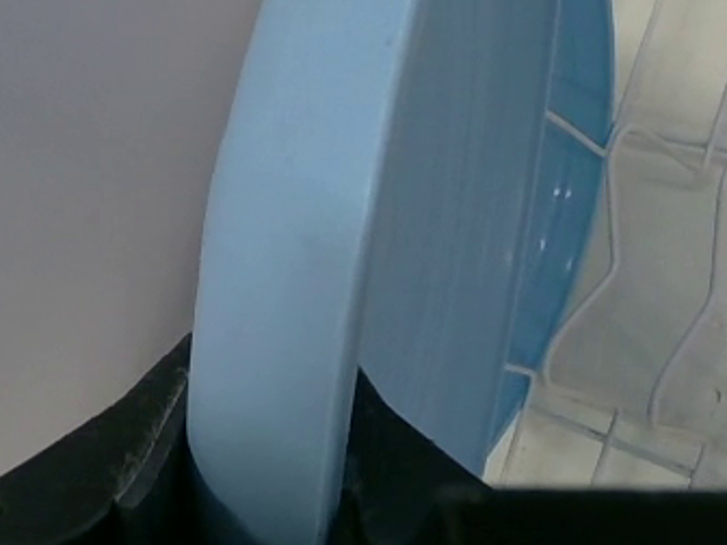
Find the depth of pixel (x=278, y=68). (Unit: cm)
Around 8.7 cm
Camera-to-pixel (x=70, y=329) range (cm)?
Around 36.9 cm
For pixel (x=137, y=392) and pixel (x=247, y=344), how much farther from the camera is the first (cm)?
Around 2.6 cm
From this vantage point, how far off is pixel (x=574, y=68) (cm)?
Around 28.8 cm
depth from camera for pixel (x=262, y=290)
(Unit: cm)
Around 8.5 cm
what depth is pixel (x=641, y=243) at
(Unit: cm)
Around 32.7 cm
